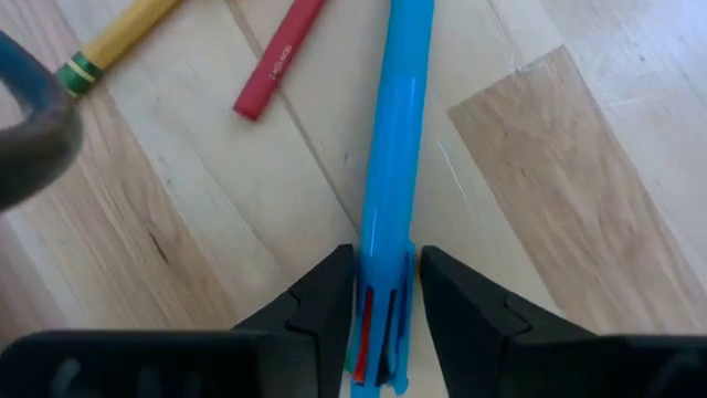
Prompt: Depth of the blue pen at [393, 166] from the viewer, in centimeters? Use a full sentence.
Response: The range from the camera to the blue pen at [393, 166] is 8.2 centimeters.

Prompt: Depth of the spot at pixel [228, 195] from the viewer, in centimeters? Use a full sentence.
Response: The range from the camera to the spot at pixel [228, 195] is 8.1 centimeters.

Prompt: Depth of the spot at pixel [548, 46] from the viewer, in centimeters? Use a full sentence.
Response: The range from the camera to the spot at pixel [548, 46] is 8.7 centimeters.

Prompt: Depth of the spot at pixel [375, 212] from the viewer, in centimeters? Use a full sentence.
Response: The range from the camera to the spot at pixel [375, 212] is 8.3 centimeters.

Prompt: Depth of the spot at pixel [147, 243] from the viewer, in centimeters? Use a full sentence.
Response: The range from the camera to the spot at pixel [147, 243] is 7.9 centimeters.

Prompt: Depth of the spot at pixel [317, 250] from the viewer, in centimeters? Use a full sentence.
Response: The range from the camera to the spot at pixel [317, 250] is 8.4 centimeters.

